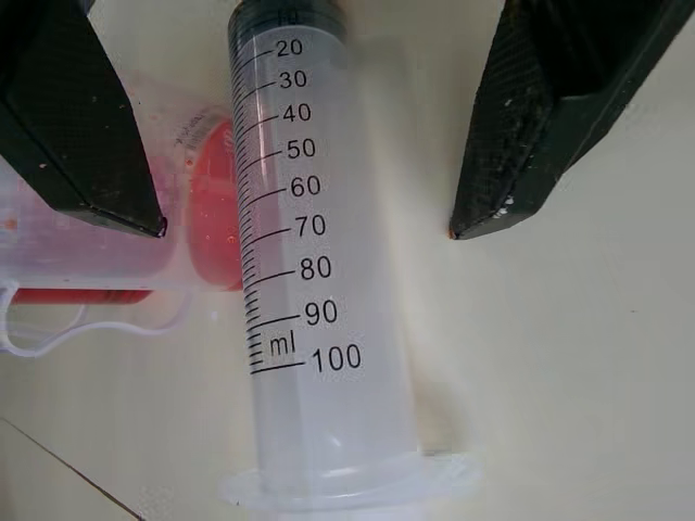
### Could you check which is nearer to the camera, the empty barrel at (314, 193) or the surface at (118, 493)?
the empty barrel at (314, 193)

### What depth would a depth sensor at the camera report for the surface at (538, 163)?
2.5 inches

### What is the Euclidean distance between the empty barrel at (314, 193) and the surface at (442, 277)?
1.4 inches

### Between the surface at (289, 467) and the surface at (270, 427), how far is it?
0.3 inches

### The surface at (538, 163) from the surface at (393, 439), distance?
2.2 inches

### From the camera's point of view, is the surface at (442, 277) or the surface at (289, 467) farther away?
the surface at (442, 277)

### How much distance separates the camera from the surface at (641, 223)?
3.1 inches

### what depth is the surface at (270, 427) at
3.2 inches

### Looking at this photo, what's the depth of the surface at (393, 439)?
3.2 inches

